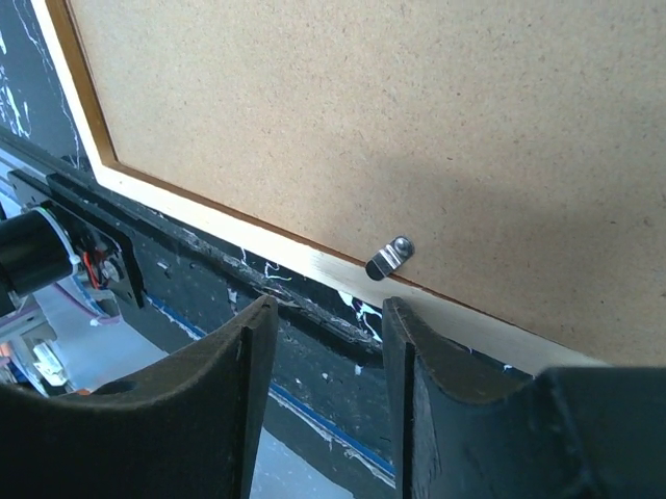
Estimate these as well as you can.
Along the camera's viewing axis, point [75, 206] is 37.5 centimetres out.
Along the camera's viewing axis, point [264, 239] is 18.5 centimetres out.
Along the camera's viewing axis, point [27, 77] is 31.5 centimetres out.
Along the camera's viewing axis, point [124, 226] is 33.5 centimetres out.
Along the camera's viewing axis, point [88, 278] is 40.5 centimetres out.
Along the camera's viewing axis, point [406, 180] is 13.2 centimetres out.
